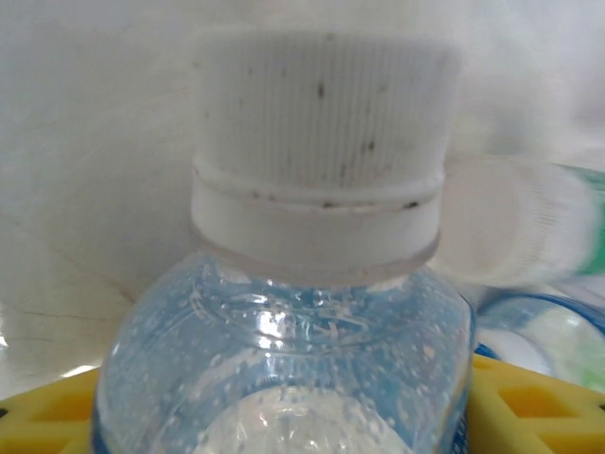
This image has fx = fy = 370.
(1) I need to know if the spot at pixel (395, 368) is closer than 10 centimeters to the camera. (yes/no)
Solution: yes
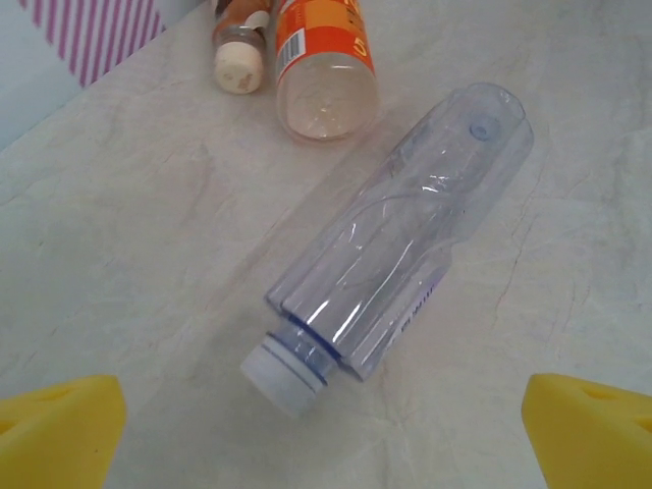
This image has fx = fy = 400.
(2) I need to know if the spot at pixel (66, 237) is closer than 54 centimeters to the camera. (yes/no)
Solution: yes
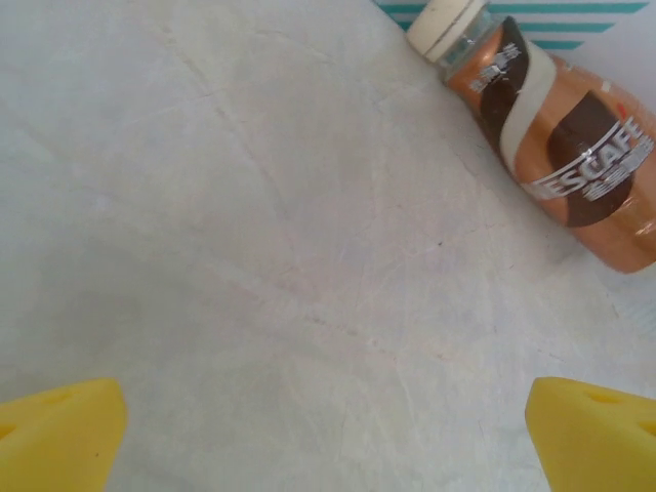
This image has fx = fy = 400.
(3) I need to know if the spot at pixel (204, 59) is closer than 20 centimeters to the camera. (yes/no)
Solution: yes
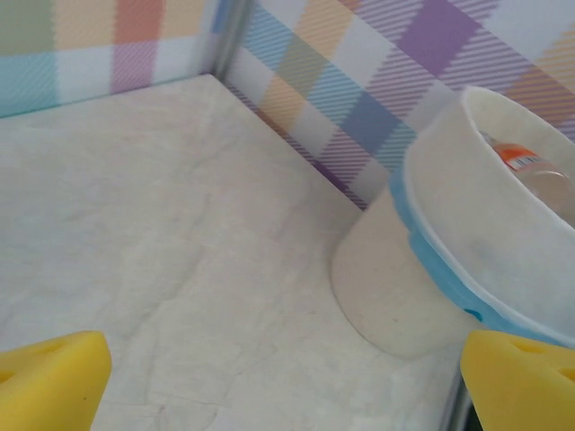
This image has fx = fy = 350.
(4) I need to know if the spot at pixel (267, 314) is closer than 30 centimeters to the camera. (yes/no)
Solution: no
